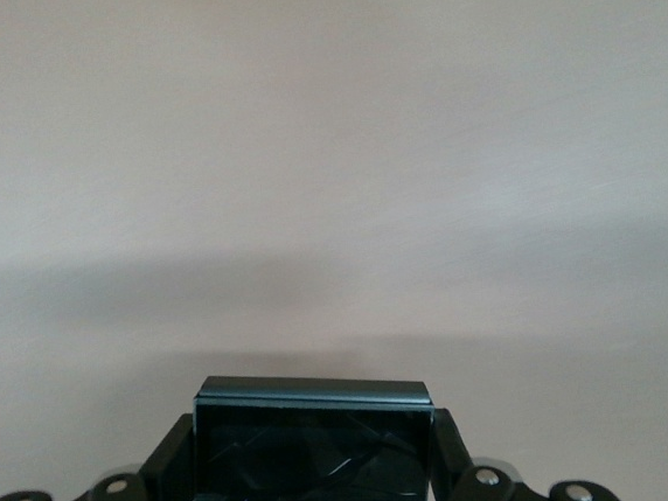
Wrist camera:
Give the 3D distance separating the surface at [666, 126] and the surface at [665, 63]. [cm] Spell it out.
three centimetres

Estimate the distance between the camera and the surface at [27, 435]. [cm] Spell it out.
twenty-two centimetres

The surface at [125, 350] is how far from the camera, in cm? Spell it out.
twenty-two centimetres

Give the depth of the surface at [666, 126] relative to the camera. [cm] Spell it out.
twenty-two centimetres

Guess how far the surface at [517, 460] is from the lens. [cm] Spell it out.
twenty-two centimetres

